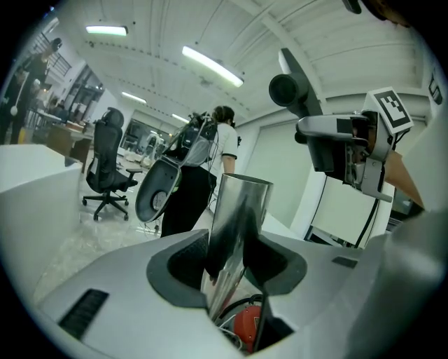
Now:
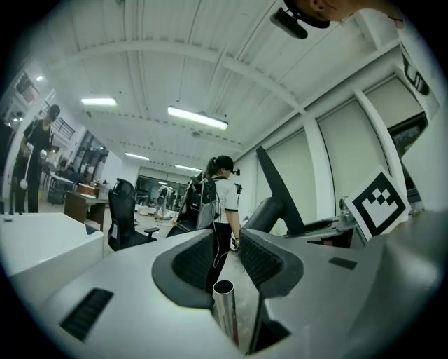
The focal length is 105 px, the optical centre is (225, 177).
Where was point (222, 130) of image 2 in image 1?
[235, 88]
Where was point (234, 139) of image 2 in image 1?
[244, 102]
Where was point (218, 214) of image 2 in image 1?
[210, 158]
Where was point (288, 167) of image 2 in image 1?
[289, 147]
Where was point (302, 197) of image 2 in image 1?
[292, 180]
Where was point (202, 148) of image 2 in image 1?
[206, 102]
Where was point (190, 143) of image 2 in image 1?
[195, 93]
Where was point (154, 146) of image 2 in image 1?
[155, 88]
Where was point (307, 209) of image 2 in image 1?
[293, 192]
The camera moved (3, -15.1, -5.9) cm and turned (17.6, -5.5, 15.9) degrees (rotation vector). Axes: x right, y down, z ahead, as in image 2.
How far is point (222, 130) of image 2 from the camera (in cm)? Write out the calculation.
Same point in image 1: (235, 88)
Lens distortion: too large to triangulate
Depth ≈ 262.5 cm
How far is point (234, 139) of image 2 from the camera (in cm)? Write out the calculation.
Same point in image 1: (244, 102)
Lens distortion: too large to triangulate
Depth ≈ 293.9 cm
